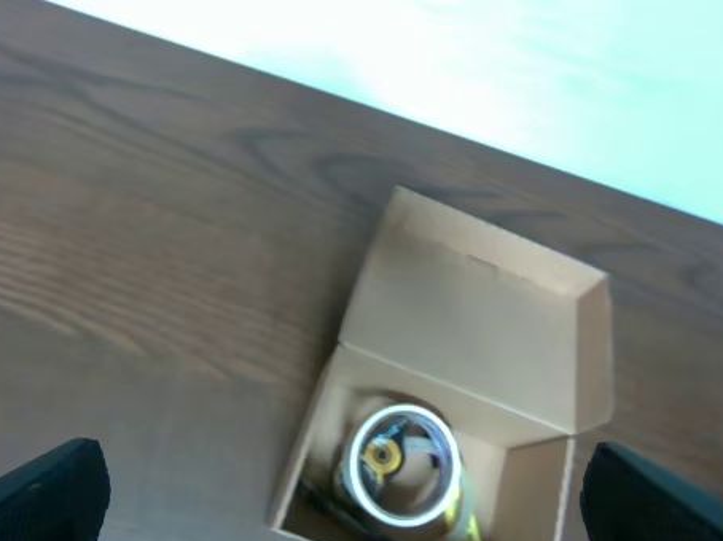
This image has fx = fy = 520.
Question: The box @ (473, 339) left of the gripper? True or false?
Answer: false

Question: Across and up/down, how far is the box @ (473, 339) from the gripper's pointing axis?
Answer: right 10.3 centimeters, down 14.5 centimeters

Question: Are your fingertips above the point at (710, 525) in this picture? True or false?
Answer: true

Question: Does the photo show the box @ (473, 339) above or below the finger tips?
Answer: above

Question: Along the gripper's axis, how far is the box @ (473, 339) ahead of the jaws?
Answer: 27.8 centimeters

